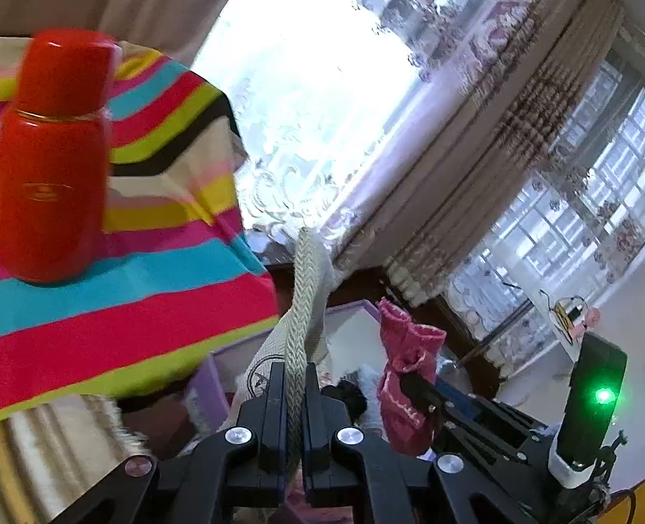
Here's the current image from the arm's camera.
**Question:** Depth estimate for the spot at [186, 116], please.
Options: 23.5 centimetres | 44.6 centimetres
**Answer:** 44.6 centimetres

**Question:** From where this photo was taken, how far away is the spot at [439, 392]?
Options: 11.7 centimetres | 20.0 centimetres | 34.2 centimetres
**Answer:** 20.0 centimetres

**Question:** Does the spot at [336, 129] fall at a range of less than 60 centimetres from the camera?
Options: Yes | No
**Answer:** No

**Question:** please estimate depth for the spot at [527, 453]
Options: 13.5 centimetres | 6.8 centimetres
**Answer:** 13.5 centimetres

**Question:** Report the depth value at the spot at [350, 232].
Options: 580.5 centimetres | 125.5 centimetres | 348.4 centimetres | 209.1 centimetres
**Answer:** 125.5 centimetres

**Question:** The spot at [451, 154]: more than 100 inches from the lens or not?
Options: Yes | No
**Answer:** No

